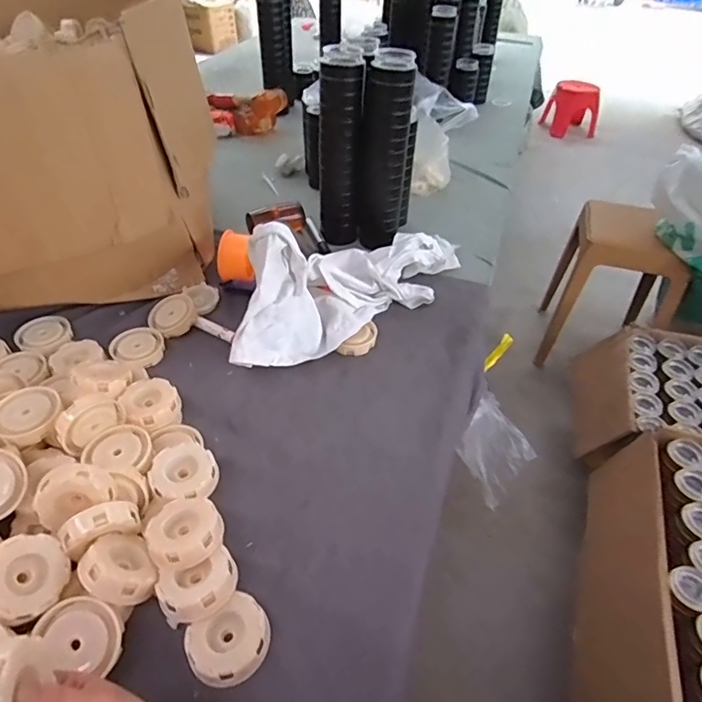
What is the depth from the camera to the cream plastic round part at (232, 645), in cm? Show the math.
Edge pixels: (192, 671), (267, 617)
Real span parallel to the image plane ≈ 7.8 cm
Span in pixels = √((267 - 192)² + (671 - 617)²) = 92 px
Focal length ≈ 490 px
Depth = focal length × real span / span in pixels = 490 × 7.8 / 92 = 41.5 cm
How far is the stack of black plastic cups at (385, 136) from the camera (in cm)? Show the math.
Edge pixels: (392, 48), (373, 250)
Real span parallel to the image plane ≈ 33.6 cm
Span in pixels = √((392 - 373)² + (250 - 48)²) = 203 px
Depth = focal length × real span / span in pixels = 490 × 33.6 / 203 = 81.1 cm
